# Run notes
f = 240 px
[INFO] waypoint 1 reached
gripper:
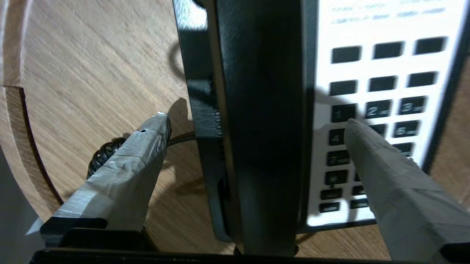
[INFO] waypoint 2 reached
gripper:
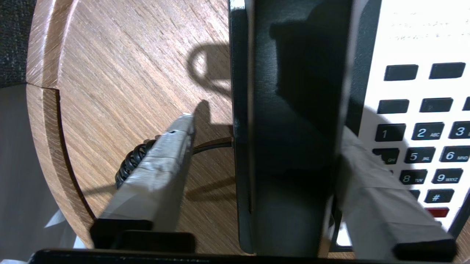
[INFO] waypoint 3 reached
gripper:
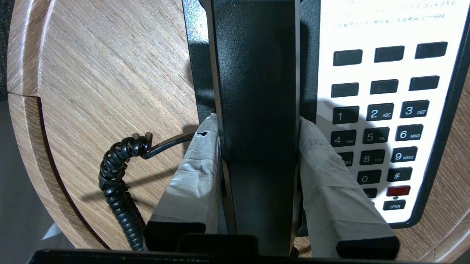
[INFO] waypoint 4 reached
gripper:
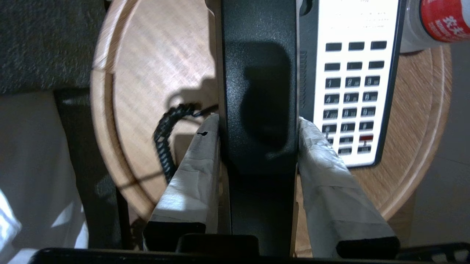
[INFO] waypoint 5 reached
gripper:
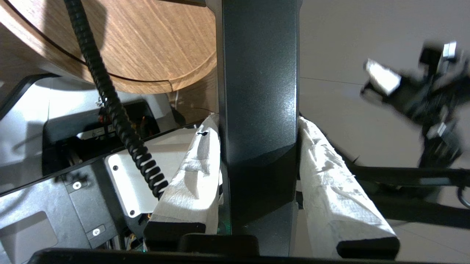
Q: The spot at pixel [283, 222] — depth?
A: 133 mm
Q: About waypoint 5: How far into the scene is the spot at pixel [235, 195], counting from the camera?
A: 125 mm
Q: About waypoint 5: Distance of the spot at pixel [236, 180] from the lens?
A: 123 mm
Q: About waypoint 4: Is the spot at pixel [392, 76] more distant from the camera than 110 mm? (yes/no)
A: yes
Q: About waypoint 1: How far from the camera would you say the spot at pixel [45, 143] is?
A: 189 mm
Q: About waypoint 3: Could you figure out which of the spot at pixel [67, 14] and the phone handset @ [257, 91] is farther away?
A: the spot at pixel [67, 14]
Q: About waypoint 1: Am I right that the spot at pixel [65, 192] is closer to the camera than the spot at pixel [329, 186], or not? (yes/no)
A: no
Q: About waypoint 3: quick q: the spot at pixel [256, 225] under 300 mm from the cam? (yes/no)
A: yes
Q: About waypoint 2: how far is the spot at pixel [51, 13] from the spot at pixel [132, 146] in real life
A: 105 mm
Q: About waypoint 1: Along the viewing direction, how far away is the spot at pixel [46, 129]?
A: 186 mm
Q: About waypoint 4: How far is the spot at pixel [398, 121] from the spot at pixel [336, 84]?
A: 116 mm
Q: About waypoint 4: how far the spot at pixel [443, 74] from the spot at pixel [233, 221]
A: 301 mm
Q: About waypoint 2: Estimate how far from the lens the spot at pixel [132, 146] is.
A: 194 mm
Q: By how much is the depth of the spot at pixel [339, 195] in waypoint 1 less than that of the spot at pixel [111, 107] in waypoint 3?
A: 27 mm
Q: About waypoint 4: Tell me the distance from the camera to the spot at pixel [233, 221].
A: 137 mm
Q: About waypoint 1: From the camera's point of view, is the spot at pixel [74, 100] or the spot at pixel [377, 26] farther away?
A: the spot at pixel [74, 100]
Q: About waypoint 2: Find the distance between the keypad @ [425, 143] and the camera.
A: 131 mm
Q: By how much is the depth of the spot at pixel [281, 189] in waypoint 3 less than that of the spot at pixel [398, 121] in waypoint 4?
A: 148 mm
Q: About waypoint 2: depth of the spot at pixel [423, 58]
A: 115 mm
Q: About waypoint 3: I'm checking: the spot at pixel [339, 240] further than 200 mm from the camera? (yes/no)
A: no
